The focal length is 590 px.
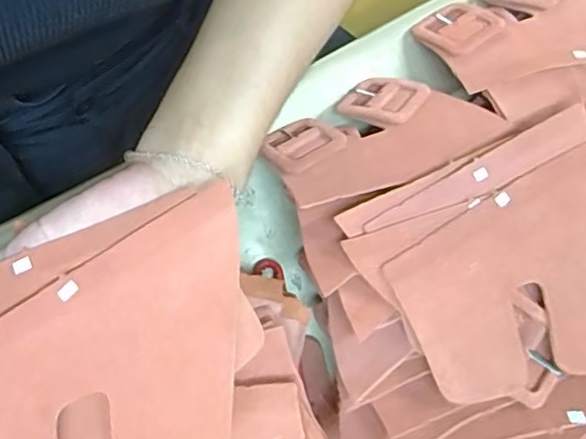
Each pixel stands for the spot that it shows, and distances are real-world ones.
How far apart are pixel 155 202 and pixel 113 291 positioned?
42 millimetres

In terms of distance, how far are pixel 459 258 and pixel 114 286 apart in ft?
0.60

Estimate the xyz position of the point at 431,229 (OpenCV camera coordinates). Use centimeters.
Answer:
(7.1, 0.2, 33.6)

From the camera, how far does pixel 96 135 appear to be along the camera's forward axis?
39.2 cm

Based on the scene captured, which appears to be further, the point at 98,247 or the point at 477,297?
the point at 477,297

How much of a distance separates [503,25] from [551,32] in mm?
32

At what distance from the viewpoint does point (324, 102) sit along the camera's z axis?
41.9 centimetres

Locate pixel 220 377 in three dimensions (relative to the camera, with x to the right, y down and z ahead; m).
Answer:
(-0.032, 0.062, 0.256)

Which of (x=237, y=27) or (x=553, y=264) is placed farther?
(x=553, y=264)

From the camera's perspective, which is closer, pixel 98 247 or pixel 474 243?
pixel 98 247

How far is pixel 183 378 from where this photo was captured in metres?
0.25

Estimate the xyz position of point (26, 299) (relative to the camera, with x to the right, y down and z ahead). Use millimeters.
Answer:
(-115, 33, 249)

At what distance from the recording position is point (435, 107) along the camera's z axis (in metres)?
0.40

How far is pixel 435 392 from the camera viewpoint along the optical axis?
0.34 m

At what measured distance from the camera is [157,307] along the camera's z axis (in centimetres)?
25.4

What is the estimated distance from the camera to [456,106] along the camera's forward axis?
1.308 ft

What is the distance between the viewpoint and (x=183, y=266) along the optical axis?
257 mm

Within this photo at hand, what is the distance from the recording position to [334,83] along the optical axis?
428mm

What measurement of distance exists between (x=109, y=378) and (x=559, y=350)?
0.23m

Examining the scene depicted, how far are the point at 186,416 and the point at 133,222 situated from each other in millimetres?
82

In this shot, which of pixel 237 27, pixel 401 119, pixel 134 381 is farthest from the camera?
pixel 401 119

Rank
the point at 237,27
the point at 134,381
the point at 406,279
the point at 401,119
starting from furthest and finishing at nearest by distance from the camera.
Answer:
the point at 401,119 > the point at 406,279 > the point at 237,27 > the point at 134,381

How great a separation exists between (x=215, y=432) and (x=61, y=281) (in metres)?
0.09
